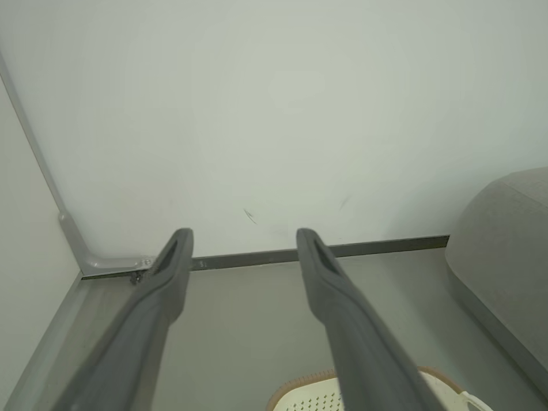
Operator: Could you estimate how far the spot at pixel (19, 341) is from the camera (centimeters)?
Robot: 52.6 cm
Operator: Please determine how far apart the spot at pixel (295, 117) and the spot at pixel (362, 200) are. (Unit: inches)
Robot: 12.5 in
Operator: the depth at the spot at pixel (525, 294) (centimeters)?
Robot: 51.8 cm
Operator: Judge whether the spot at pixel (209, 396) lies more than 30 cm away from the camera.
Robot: yep
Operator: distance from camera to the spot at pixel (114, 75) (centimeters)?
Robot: 58.6 cm
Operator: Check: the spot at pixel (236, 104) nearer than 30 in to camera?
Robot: yep
